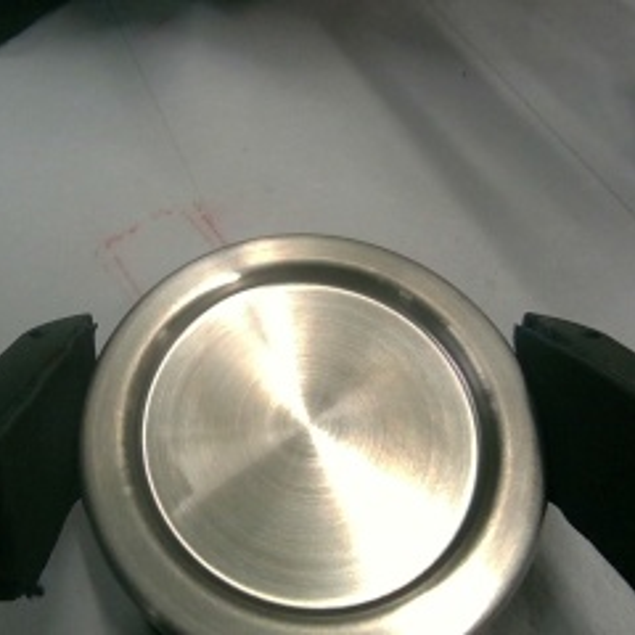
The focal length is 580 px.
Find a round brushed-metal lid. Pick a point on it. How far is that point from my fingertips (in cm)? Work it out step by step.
Where the fingertips would meet: at (298, 350), depth: about 11.2 cm
Round brushed-metal lid: at (313, 472), depth: about 8.6 cm
Forward = object depth - fingertip depth = 8.6 - 11.2 = -2.6 cm
Right of the fingertips: about 0.0 cm
Down from the fingertips: about 1.7 cm
Distance = sqrt(forward^2 + right^2 + down^2) = sqrt((-2.6)^2 + 0.0^2 + 1.7^2) = 3.1 cm
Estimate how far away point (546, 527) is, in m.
0.099
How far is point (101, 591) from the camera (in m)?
0.094
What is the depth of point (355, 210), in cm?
13.5
